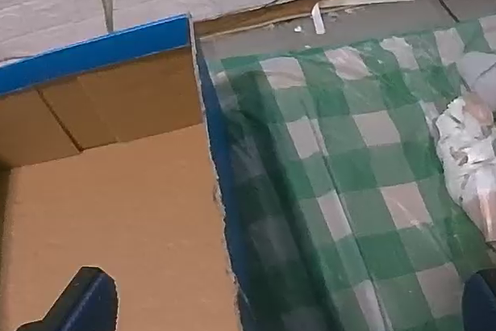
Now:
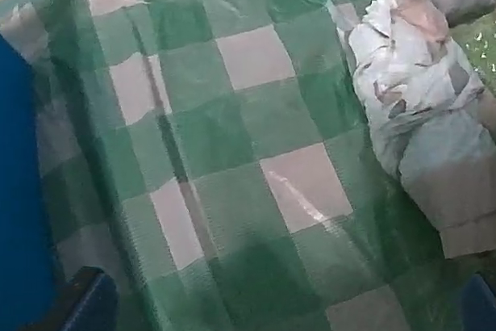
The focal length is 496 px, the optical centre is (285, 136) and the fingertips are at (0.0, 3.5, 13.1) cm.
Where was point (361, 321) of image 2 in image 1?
[436, 281]
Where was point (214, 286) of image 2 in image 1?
[357, 249]
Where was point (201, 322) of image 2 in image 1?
[348, 270]
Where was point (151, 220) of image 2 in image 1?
[317, 212]
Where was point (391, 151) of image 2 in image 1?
[457, 185]
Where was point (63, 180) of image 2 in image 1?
[255, 187]
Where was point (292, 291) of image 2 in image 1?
[398, 259]
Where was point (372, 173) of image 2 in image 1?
[444, 201]
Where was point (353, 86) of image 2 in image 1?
[435, 150]
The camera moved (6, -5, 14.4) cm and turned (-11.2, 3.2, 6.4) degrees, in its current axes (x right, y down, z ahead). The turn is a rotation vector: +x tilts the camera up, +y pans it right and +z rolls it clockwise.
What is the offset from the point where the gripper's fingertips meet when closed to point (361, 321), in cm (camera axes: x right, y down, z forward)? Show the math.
In image 1: (436, 281)
Lens distortion: noticeable, but triangulation still works here
With the camera's turn undone = (436, 281) rotated by (11.2, -3.2, -6.4) degrees = (411, 164)
Disparity in y = 164 - 321 = -157 px
Pixels from centre = 164 - 136 = 28 px
Depth = (focal length * move down - pixels from centre * move ahead) / disparity = (496 * (-5) - 28 * 14.4) / (-157) = (-2480 - 403.2) / (-157) = -2883.2 / (-157) = 18.4 cm
Right of the camera ~ 3.0 cm
Down from the camera ~ 7.2 cm
Offset = (right, down, depth) - fingertips = (3.0, 7.2, 18.4) - (0.0, 3.5, 13.1) = (3.0, 3.7, 5.3) cm
Between the fingers? no
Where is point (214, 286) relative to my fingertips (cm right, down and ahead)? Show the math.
In image 1: (357, 249)
Lens distortion: small
With the camera's turn undone = (357, 249) rotated by (11.2, -3.2, -6.4) degrees = (334, 143)
Disparity in y = 143 - 286 = -143 px
Pixels from centre = 143 - 136 = 7 px
Depth = (focal length * move down - pixels from centre * move ahead) / disparity = (496 * (-5) - 7 * 14.4) / (-143) = (-2480 - 100.8) / (-143) = -2580.8 / (-143) = 18.0 cm
Right of the camera ~ -2.7 cm
Down from the camera ~ 5.6 cm
Offset = (right, down, depth) - fingertips = (-2.7, 5.6, 18.0) - (0.0, 3.5, 13.1) = (-2.7, 2.1, 4.9) cm
Between the fingers? no
